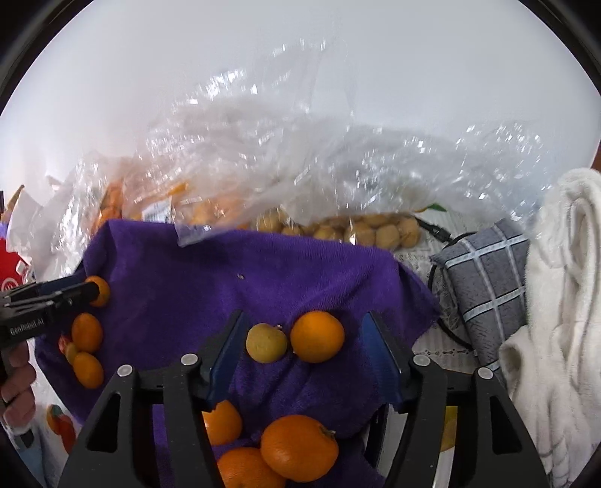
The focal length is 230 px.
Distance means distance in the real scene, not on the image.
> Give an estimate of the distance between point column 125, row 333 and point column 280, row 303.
approximately 0.151 m
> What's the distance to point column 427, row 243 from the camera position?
approximately 0.201 m
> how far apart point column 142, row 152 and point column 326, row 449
approximately 0.357 m
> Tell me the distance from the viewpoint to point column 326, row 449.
approximately 0.082 m
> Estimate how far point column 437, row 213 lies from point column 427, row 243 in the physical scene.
approximately 0.058 m
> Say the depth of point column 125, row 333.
approximately 0.156 m
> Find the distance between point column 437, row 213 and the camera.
approximately 0.231 m
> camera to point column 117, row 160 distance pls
approximately 0.228 m
